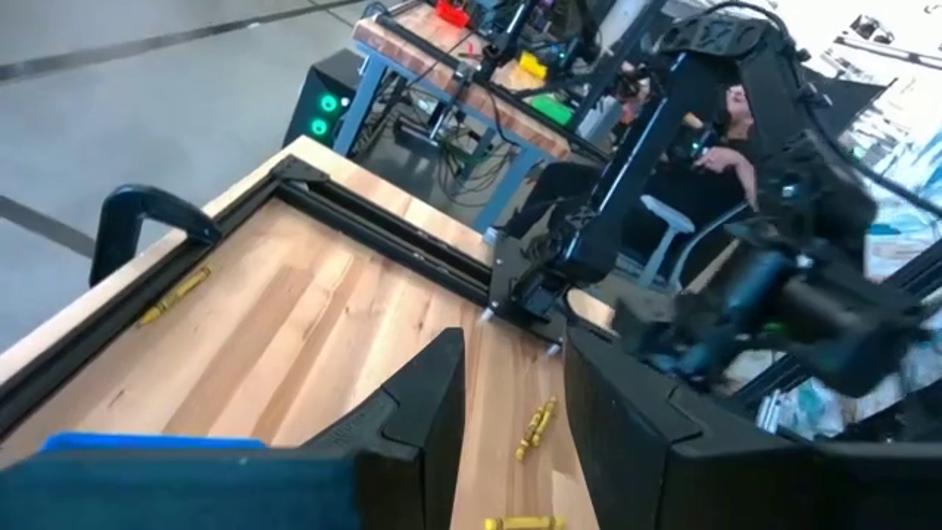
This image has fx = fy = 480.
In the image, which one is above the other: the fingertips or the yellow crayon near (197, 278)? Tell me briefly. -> In the image, the yellow crayon near (197, 278) is above the fingertips.
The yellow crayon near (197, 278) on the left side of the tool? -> yes
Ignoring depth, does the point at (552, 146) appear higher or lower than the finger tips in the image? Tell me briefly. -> The point at (552, 146) is higher in the image.
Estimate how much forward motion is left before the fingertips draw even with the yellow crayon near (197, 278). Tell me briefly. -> Around 31 centimeters to go.
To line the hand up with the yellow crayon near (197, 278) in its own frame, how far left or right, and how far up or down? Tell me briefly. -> Move 27 centimeters left and 10 centimeters down.
